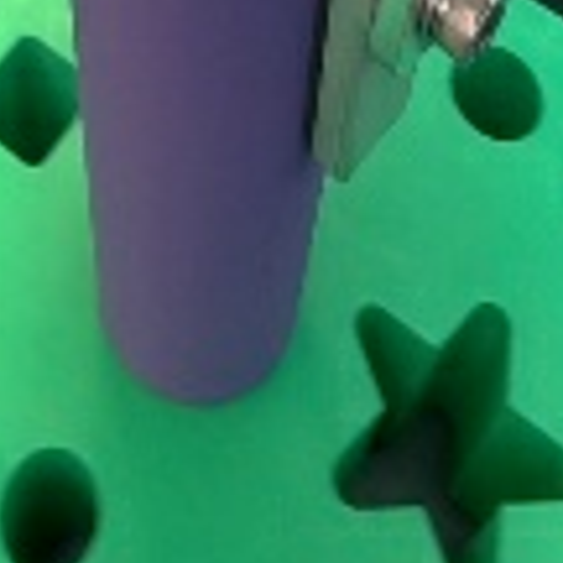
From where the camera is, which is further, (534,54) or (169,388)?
(534,54)

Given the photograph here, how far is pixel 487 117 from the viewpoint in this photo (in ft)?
0.853

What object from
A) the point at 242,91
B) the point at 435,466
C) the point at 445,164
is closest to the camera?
the point at 242,91

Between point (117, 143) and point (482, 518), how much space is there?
0.146m

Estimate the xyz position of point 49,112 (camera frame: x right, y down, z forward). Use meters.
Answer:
(-0.071, -0.039, 0.242)

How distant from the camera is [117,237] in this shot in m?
0.156

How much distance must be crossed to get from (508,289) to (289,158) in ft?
0.308

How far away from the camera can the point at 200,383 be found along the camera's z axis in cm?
18.1

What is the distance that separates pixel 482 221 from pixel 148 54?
0.126 metres

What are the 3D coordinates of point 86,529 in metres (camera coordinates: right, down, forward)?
(-0.051, 0.048, 0.211)

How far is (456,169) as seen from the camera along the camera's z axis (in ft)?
0.734

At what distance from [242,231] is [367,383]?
63 millimetres

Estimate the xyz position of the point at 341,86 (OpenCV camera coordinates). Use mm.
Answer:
(9, -22, 121)

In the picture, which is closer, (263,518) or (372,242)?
(263,518)

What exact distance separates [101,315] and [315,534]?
60mm

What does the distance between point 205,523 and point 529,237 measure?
10.1cm

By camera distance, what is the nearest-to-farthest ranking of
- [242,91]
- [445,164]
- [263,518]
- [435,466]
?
1. [242,91]
2. [263,518]
3. [445,164]
4. [435,466]

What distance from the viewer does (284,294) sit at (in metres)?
0.172

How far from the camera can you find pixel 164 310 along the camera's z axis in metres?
0.163

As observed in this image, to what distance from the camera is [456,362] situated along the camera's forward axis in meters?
0.229

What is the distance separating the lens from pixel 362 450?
20.9 centimetres

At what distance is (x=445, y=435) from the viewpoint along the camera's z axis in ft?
0.816

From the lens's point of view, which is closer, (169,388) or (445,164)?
(169,388)
